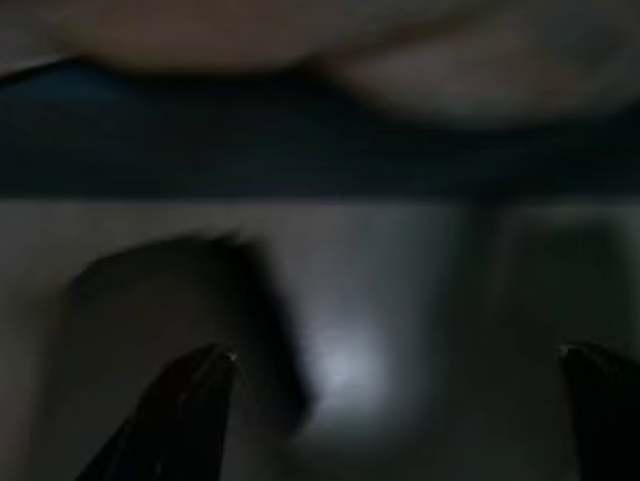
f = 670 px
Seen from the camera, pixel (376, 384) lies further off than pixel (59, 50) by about 0.161m.
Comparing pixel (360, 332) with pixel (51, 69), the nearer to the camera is pixel (51, 69).
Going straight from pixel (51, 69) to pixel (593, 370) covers 0.302m.
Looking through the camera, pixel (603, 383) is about 0.093m away.
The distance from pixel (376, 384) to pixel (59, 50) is 0.293m.
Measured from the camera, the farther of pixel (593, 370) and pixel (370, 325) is pixel (370, 325).
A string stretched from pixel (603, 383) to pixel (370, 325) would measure 0.391m.
